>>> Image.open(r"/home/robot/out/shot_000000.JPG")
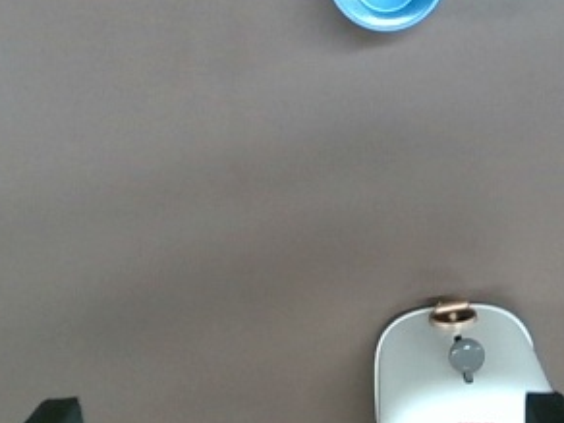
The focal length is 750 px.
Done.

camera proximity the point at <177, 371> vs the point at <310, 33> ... The point at <310, 33>.
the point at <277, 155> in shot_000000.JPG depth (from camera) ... 63.7 centimeters.
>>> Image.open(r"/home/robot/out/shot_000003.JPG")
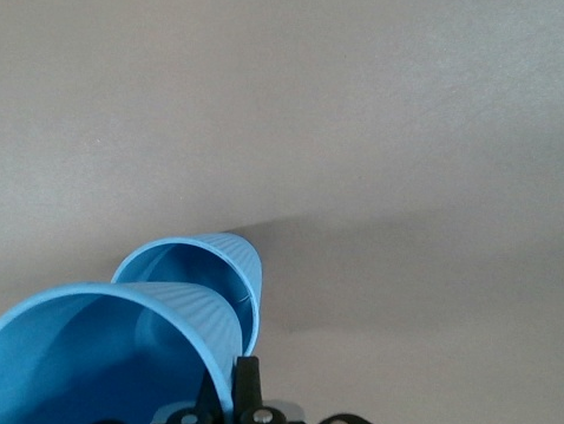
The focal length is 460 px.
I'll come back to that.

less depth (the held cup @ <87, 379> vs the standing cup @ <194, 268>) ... The held cup.
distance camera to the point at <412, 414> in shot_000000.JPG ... 52.0 centimeters.
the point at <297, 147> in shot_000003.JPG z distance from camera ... 31.9 centimeters.
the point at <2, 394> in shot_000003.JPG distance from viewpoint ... 14.8 centimeters.
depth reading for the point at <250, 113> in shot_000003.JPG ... 31.8 centimeters.
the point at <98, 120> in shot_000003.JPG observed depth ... 32.7 centimeters.
